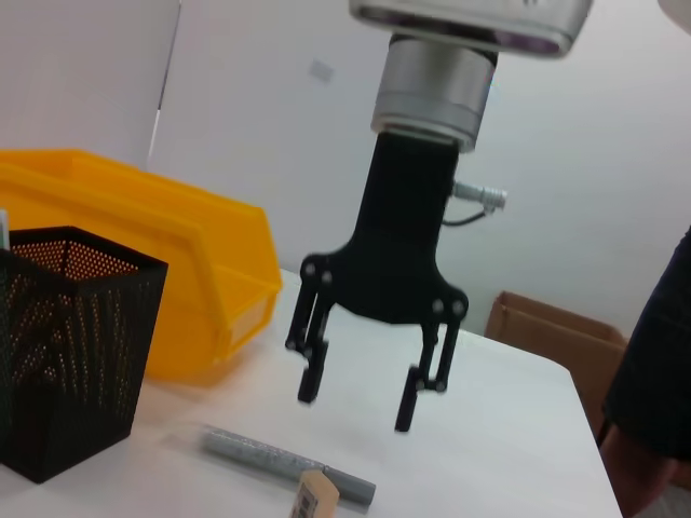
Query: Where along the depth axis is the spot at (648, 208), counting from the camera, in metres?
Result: 2.644
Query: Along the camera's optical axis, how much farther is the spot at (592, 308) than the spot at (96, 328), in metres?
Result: 2.434
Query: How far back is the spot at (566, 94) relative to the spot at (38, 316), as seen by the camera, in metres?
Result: 2.286
